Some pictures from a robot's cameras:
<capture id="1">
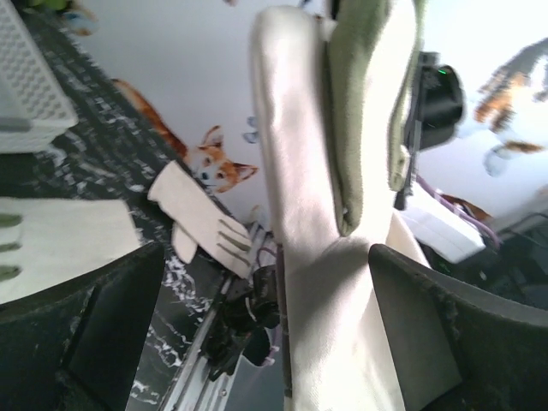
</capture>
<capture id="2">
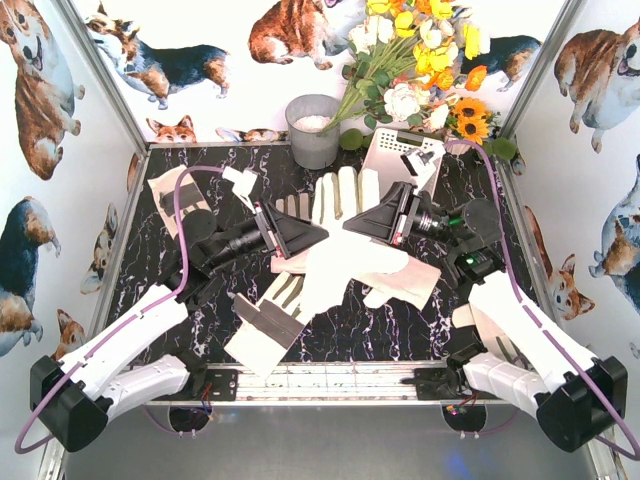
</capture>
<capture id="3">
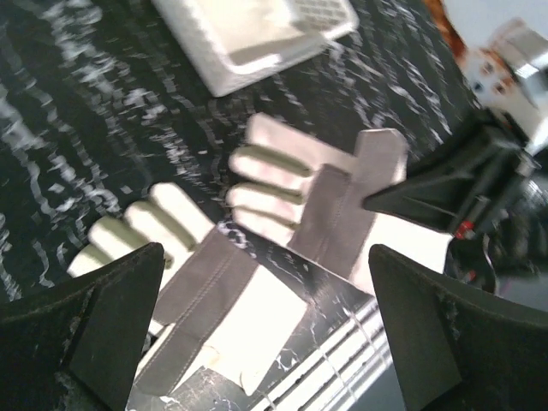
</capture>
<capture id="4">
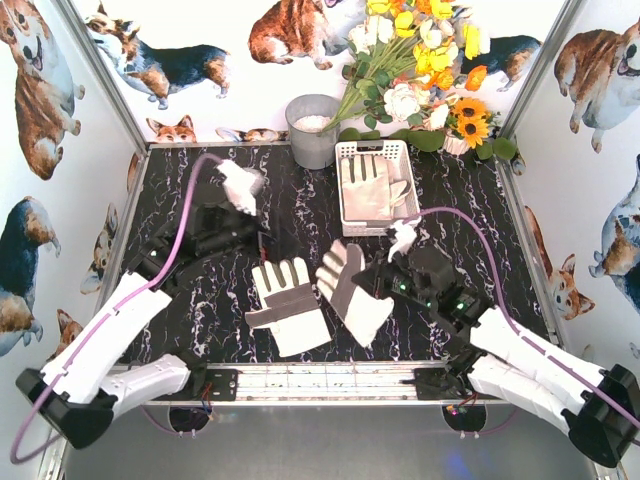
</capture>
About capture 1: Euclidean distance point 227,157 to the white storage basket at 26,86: 42.0 centimetres
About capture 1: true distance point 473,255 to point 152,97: 71.9 centimetres
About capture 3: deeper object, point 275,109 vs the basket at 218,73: point 275,109
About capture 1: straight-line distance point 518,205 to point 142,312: 80.4 centimetres
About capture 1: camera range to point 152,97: 78.2 centimetres
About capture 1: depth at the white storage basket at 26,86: 47.5 centimetres
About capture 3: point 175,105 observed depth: 42.0 centimetres
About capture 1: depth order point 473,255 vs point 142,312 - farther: point 473,255
